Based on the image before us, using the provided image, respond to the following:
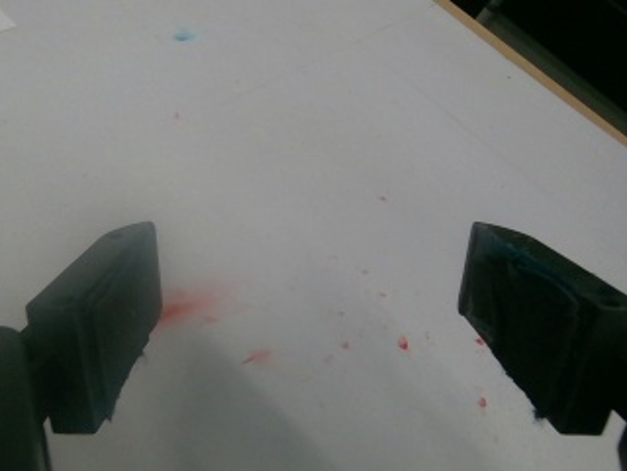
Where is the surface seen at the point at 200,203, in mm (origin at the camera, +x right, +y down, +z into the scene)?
(-43, -12, 160)

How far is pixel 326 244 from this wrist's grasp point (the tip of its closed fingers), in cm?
6.3

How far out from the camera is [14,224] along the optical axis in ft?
0.41

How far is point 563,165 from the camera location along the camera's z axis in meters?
0.31

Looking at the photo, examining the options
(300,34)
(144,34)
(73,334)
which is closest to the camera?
(73,334)

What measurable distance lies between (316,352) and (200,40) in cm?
16.8

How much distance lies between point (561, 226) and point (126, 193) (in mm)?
241

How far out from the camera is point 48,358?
0.06 m

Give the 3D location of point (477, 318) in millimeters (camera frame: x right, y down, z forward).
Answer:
(36, 18, 96)

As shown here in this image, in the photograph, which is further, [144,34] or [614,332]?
[144,34]

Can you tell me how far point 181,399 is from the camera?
11.9 cm

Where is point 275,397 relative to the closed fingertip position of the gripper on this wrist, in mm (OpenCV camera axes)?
(-11, 44, 19)

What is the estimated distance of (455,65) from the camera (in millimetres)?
329

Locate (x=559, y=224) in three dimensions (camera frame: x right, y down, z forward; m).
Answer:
(0.144, -0.006, 0.263)

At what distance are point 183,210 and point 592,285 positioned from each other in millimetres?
125

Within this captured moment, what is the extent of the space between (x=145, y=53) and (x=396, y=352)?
0.17 m

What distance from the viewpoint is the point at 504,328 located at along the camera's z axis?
88 mm

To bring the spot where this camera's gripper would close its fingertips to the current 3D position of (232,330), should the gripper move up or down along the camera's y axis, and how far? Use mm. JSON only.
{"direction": "down", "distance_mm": 25}

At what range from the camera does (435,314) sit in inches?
7.08

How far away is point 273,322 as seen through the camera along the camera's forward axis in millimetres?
145

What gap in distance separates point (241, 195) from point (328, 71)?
0.12 metres

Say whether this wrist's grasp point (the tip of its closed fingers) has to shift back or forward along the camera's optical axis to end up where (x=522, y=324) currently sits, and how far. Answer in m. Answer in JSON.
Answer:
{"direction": "back", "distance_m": 0.029}

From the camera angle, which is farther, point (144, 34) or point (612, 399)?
point (144, 34)

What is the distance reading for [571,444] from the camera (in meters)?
0.17

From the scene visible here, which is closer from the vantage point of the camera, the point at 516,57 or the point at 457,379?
the point at 457,379

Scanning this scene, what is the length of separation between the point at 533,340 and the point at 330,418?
76 mm

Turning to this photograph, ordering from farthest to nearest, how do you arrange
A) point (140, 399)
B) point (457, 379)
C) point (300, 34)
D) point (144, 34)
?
point (300, 34), point (144, 34), point (457, 379), point (140, 399)
